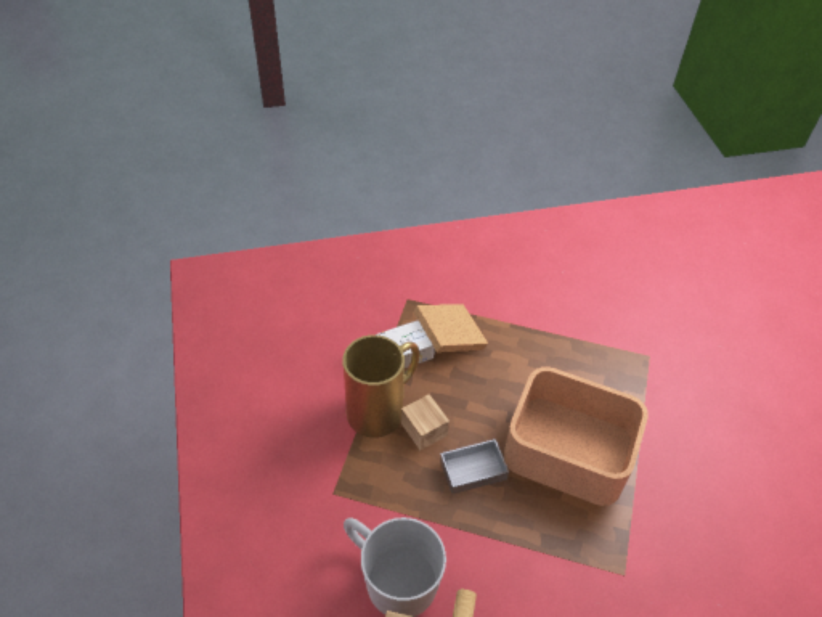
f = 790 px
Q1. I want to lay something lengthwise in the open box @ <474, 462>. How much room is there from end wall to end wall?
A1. 6.5 centimeters

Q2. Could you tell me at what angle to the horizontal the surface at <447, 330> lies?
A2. 24°

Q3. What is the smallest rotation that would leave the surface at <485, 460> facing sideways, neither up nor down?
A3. 89°

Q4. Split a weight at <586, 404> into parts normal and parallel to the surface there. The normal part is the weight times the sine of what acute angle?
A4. 1°

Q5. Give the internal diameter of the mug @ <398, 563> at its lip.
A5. 8.1 centimeters

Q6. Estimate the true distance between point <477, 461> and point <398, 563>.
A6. 15.6 centimeters

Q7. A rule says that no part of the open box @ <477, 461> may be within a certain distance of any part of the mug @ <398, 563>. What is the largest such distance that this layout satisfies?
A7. 7.9 centimeters

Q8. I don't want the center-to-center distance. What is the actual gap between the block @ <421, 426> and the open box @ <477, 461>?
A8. 2.4 centimeters

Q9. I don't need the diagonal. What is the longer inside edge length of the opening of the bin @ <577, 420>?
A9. 13.1 centimeters

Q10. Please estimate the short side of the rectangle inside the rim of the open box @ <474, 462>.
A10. 4.1 centimeters

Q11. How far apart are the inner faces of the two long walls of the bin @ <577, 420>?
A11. 10.4 centimeters

